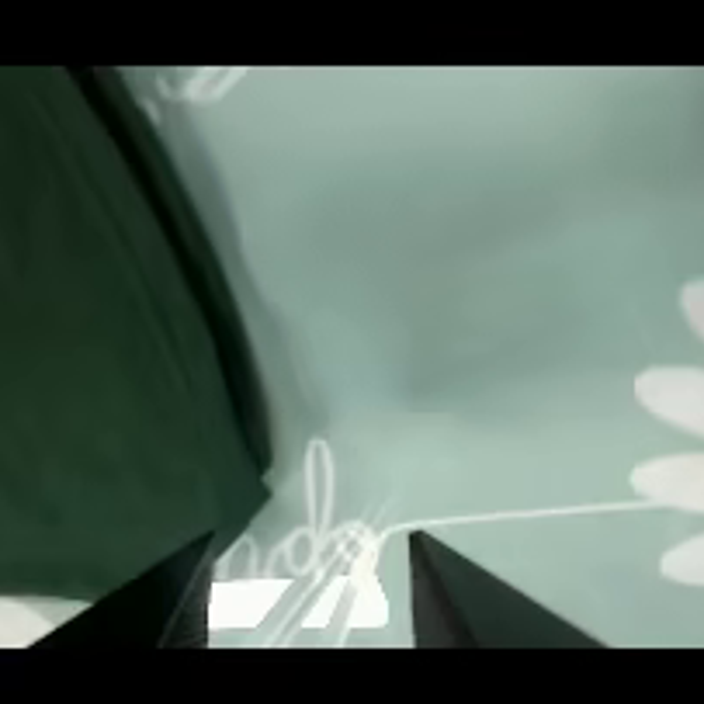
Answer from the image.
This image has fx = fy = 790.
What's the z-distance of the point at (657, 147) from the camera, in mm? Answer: 153 millimeters.
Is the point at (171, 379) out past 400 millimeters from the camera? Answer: No.
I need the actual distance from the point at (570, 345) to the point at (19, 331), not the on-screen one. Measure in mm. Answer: 157 millimeters.
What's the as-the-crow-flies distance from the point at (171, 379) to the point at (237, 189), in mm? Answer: 58 millimeters.
